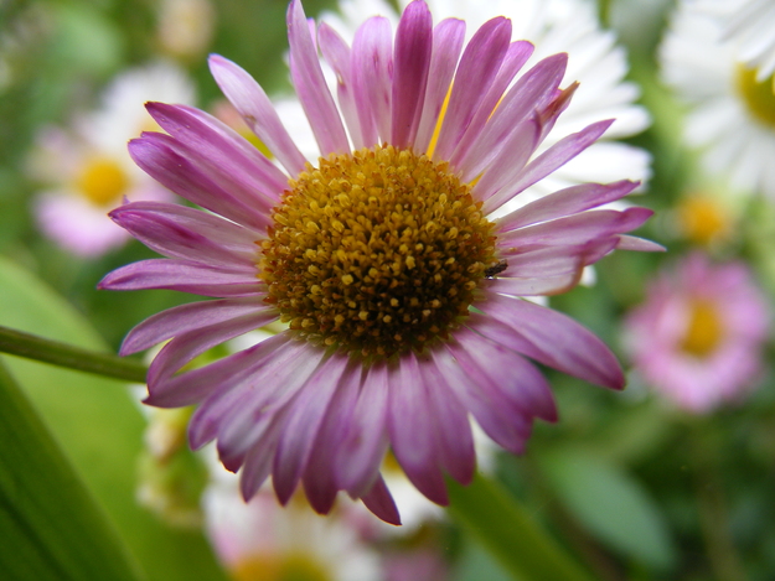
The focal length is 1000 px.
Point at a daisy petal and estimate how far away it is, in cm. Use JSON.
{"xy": [548, 340], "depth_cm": 3.4}
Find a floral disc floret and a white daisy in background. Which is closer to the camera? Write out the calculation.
Floral disc floret: pixel (376, 252), depth ≈ 4.1 cm
White daisy in background: pixel (101, 162), depth ≈ 10.2 cm
Depths: 4.1 < 10.2
Answer: floral disc floret
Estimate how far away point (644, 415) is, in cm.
6.8
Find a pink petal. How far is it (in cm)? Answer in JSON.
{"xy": [182, 279], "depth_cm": 3.8}
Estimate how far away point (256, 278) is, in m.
0.041
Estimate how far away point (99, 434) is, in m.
0.051
